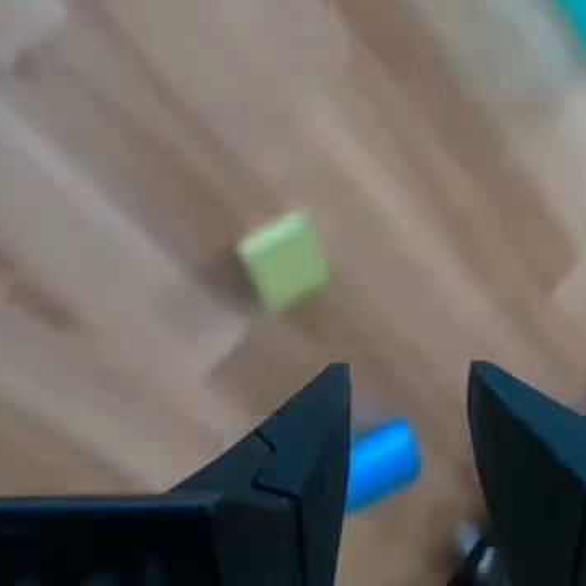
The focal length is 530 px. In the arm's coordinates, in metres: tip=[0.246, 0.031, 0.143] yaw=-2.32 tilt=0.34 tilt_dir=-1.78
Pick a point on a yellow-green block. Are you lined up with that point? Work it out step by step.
Yellow-green block: pixel (280, 256)
Spot straight below the gripper: (303, 282)
Offset right in the picture ~ -0.009 m
Offset up in the picture ~ 0.012 m
Picture right, in the arm's axes = (cos(yaw), sin(yaw)) = (cos(-2.32), sin(-2.32)) = (-0.681, -0.732)
Picture up, in the arm's axes = (-sin(yaw), cos(yaw)) = (0.732, -0.681)
Move = offset right * picture right + offset up * picture up = -0.009 * (-0.681, -0.732) + 0.012 * (0.732, -0.681) = (0.015, -0.002) m
Goal = tip + move = (0.246, 0.031) + (0.015, -0.002) = (0.261, 0.029) m
Distance to move = sqrt(0.015**2 + (-0.002)**2) = 0.015 m
Lined up (within 0.02 m)? 0.015 < 0.02, so yes
